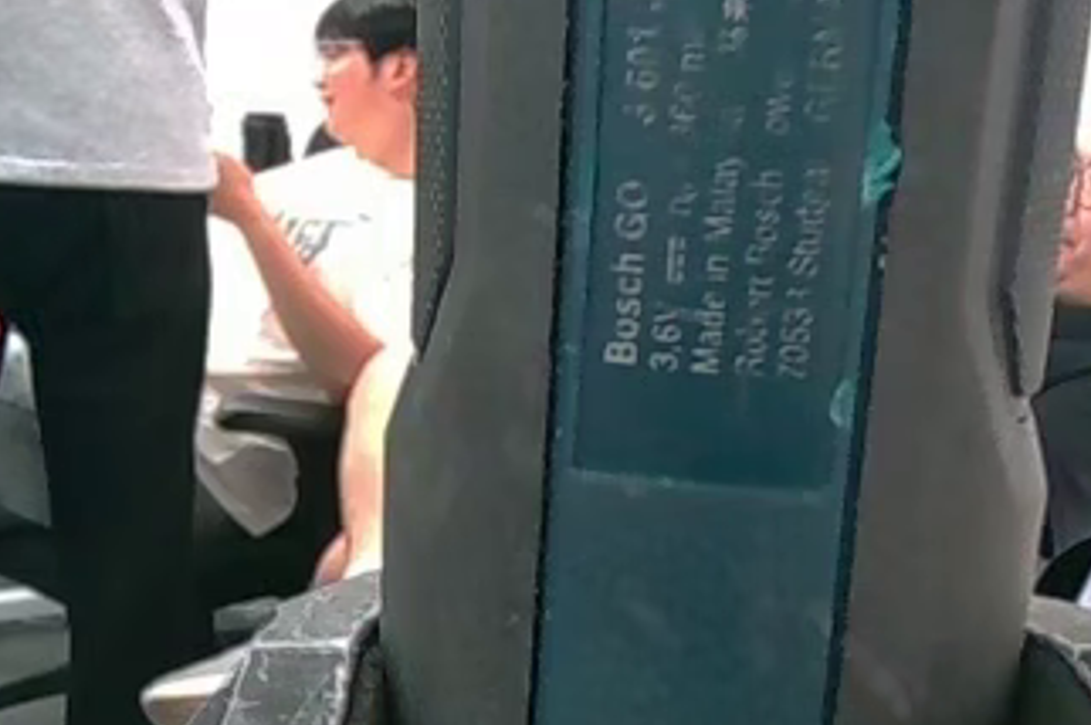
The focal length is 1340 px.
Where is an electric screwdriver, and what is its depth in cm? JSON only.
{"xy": [716, 489], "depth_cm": 6.5}
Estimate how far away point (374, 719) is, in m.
0.075
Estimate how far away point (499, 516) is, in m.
0.068
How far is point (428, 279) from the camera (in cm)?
7.0
